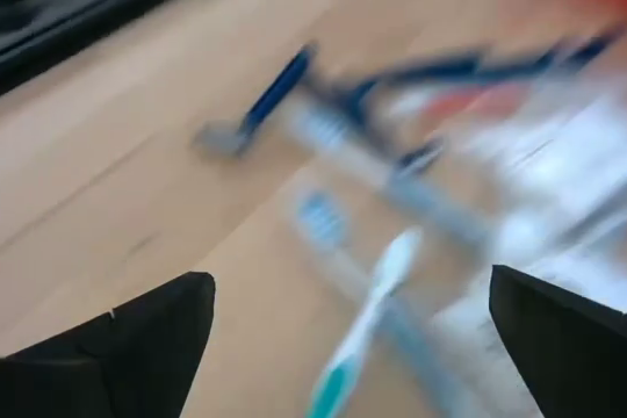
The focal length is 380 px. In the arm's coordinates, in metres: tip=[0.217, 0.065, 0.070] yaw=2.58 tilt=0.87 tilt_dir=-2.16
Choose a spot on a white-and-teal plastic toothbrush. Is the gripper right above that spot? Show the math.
White-and-teal plastic toothbrush: pixel (341, 372)
Spot straight below the gripper: (332, 340)
Gap right in the image ≈ 0.004 m
Gap up in the image ≈ -0.015 m
Image right, in the arm's axes = (cos(yaw), sin(yaw)) = (cos(2.58), sin(2.58)) = (-0.846, 0.533)
Image up, in the arm's axes = (-sin(yaw), cos(yaw)) = (-0.533, -0.846)
Move = gap right × image right + gap up × image up = 0.004 × (-0.846, 0.533) + (-0.015) × (-0.533, -0.846) = (0.005, 0.015) m
Target = tip + move = (0.217, 0.065) + (0.005, 0.015) = (0.222, 0.080) m
Distance to move = √(0.005² + 0.015²) = 0.016 m
Lined up (within 0.02 m)? 0.016 < 0.02, so yes
